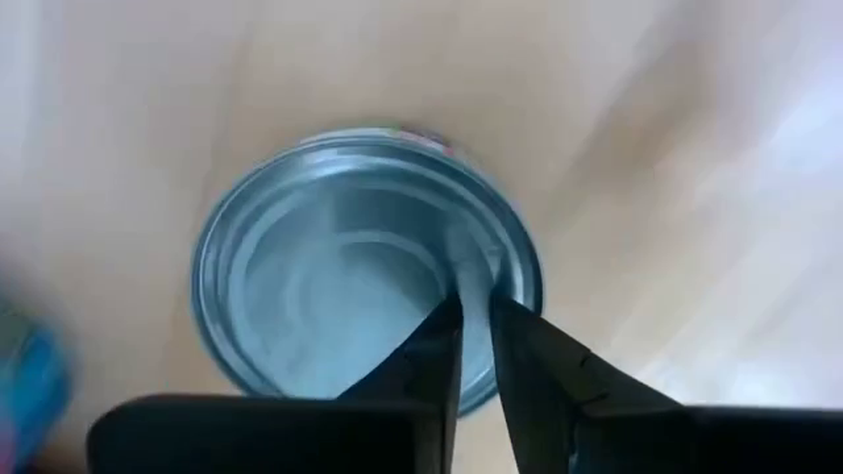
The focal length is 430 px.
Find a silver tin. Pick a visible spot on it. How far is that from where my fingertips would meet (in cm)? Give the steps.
Where the fingertips would meet: at (464, 316), depth: about 11.0 cm
Silver tin: at (361, 225), depth: about 11.7 cm
Ahead = object depth - fingertip depth = 11.7 - 11.0 = 0.7 cm
Right of the fingertips: about -2.7 cm
Down from the fingertips: about -2.3 cm
Total distance = sqrt(ahead^2 + right^2 + down^2) = sqrt(0.7^2 + (-2.7)^2 + (-2.3)^2) = 3.6 cm
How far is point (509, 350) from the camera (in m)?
0.09
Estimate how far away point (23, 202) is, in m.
0.12
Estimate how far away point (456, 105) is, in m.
0.11
